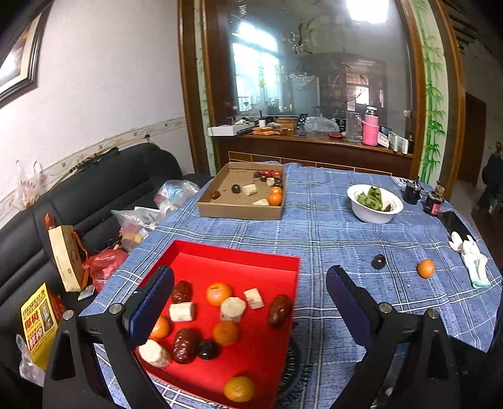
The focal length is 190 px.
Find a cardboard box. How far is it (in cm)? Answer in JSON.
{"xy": [240, 210], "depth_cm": 44.3}
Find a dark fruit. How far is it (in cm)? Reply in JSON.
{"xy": [378, 261], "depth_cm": 28.1}
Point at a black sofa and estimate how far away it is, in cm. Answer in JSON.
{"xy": [94, 195], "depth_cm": 81.6}
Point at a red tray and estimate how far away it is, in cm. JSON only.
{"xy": [233, 256], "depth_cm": 32.8}
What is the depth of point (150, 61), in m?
1.025
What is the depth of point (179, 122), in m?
1.490
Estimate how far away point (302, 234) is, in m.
0.394
